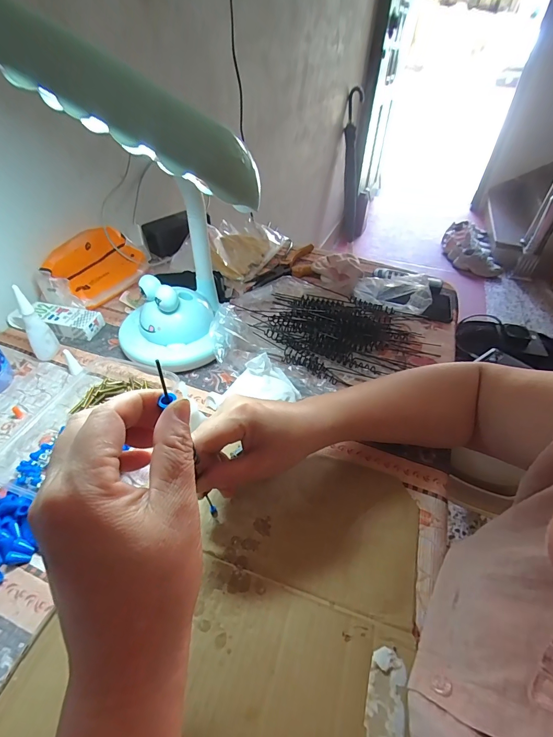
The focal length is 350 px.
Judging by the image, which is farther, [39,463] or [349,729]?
[39,463]

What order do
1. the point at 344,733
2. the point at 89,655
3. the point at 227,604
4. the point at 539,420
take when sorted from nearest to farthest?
1. the point at 89,655
2. the point at 344,733
3. the point at 227,604
4. the point at 539,420

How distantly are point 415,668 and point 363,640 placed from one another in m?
0.035

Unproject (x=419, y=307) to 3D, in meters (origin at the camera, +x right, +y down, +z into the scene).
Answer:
(0.209, -0.090, 0.512)

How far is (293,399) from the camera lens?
38.6 cm

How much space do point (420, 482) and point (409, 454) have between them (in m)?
0.033

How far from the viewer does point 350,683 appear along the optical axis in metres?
0.232

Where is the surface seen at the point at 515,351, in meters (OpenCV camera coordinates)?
(0.427, -0.031, 0.626)

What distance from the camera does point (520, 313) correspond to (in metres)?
2.117

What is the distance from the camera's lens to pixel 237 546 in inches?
11.49

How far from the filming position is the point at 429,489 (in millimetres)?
341

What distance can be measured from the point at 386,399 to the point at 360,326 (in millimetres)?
177

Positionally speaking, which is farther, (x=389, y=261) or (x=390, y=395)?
(x=389, y=261)

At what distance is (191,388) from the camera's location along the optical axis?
0.418 metres

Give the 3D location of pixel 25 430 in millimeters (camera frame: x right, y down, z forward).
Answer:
(-264, 65, 368)

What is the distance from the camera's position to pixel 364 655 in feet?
0.800

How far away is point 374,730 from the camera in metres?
0.218

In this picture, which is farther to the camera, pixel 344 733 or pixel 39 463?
pixel 39 463

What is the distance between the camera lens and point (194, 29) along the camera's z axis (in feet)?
2.292

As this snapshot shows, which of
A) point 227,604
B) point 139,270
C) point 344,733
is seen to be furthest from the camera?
point 139,270

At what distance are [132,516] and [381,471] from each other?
269 mm

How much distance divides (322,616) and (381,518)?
0.095m

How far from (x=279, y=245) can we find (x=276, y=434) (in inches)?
20.78
